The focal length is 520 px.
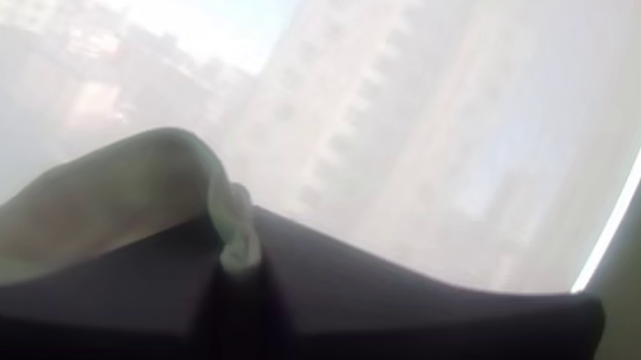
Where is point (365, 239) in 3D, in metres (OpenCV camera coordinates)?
(0.069, 0.092, 0.782)

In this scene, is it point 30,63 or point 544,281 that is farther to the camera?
point 544,281

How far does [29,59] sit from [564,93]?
34.46 inches

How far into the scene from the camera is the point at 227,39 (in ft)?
2.374

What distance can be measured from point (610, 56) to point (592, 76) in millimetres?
57

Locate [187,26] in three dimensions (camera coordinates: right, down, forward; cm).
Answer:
(-19.5, -22.6, 71.6)

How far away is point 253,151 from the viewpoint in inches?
29.52

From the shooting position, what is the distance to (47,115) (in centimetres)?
72.0

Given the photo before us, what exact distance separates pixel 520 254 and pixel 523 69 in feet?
0.985

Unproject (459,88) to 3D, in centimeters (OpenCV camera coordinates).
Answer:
(21.6, -13.3, 76.4)

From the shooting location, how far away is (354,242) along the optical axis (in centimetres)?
78.2

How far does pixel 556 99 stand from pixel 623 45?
7.20 inches

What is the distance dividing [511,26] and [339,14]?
0.282 metres

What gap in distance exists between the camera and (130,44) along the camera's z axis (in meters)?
0.714

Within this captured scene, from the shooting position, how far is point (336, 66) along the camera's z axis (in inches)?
29.21

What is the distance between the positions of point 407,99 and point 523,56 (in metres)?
0.212

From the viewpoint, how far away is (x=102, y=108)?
0.725 metres

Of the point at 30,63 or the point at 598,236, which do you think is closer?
the point at 30,63

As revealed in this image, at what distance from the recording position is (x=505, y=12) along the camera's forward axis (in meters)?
0.754

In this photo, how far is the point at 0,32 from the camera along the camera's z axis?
0.694 metres
